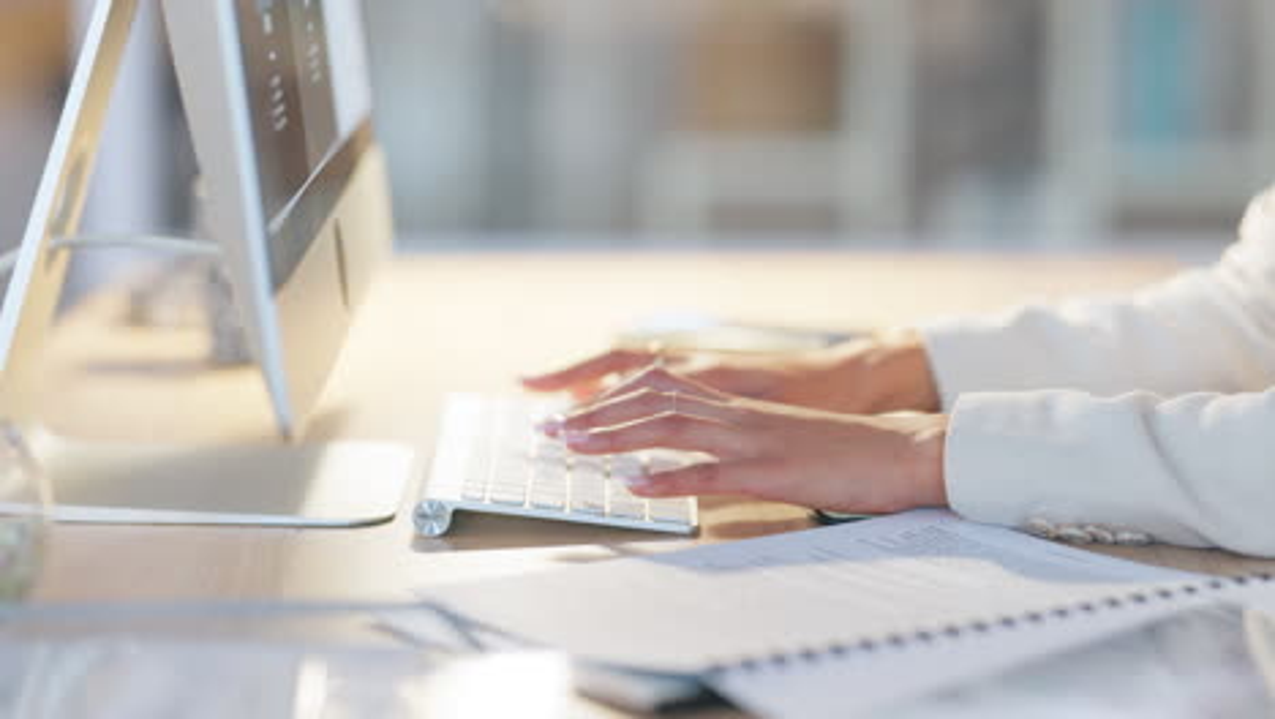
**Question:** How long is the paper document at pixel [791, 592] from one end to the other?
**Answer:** approx. 11 in

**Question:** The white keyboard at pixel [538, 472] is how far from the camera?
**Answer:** approx. 45 in

